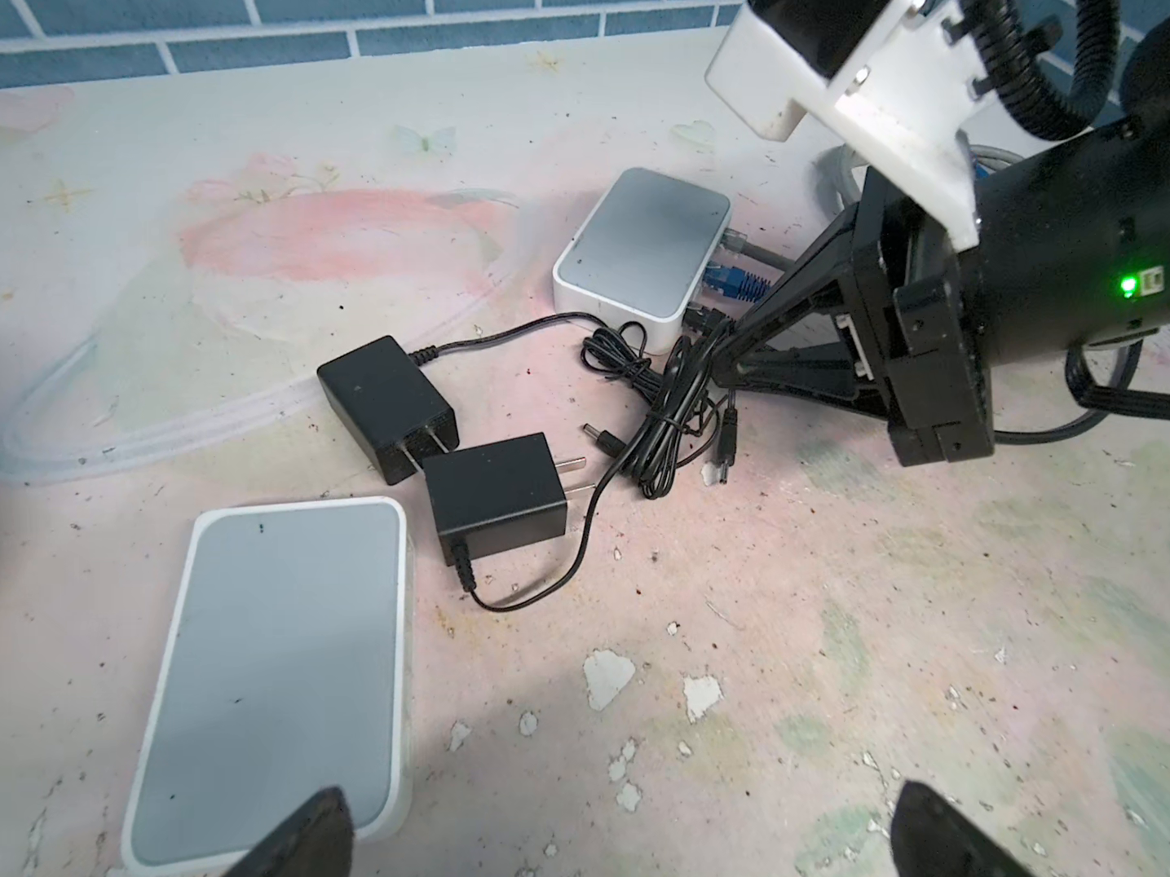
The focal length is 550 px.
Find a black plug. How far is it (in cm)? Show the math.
Position in the image: (401, 420)
Edges: (351, 433), (427, 379)
Span in the image = √((427 - 351)² + (433 - 379)²) = 93 px
Actual span ≈ 3.6 cm
Distance from the camera = focal length × actual span / span in the image = 550 × 3.6 / 93 = 21.3 cm
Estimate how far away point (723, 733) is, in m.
0.199
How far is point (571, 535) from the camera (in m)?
0.231
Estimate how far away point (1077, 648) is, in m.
0.233
